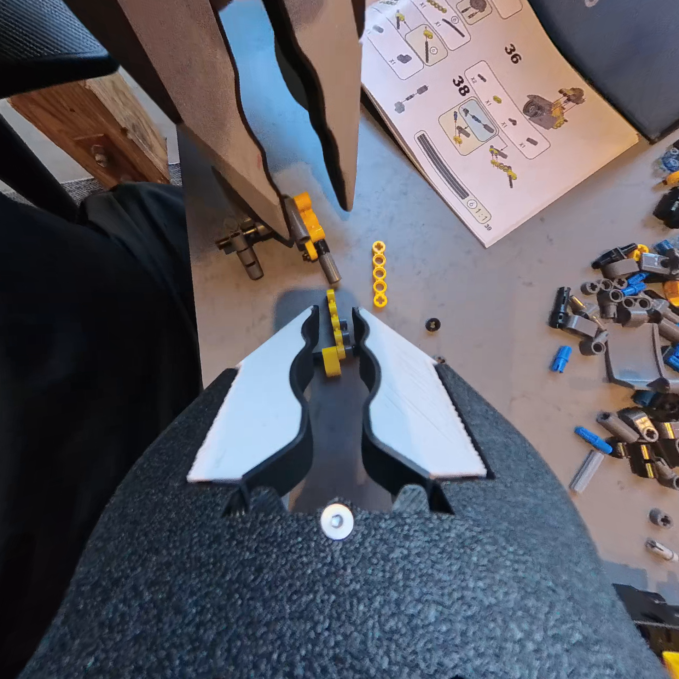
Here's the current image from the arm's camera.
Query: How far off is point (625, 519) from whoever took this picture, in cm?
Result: 14.3
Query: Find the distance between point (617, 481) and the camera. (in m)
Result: 0.146
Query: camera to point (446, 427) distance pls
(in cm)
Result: 7.5
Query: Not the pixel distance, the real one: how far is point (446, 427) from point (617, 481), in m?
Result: 0.144
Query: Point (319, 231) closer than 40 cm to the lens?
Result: yes
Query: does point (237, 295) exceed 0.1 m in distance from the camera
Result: yes
